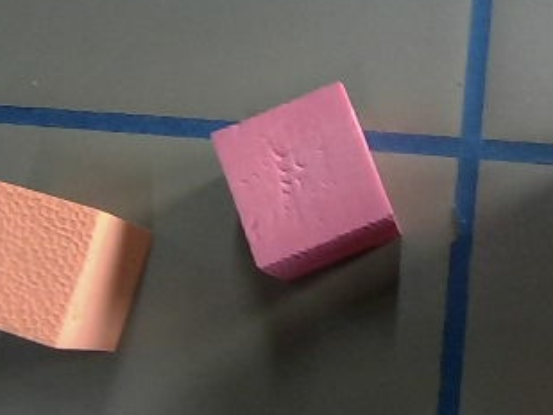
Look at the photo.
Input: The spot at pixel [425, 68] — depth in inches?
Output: 15.7 inches
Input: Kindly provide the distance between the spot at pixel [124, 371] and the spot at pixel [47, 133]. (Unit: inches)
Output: 5.0 inches
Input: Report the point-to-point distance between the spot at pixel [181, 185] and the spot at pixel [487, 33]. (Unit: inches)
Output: 6.6 inches
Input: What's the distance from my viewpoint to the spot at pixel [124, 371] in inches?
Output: 15.9 inches
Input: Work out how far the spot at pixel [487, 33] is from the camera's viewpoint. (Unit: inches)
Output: 15.5 inches
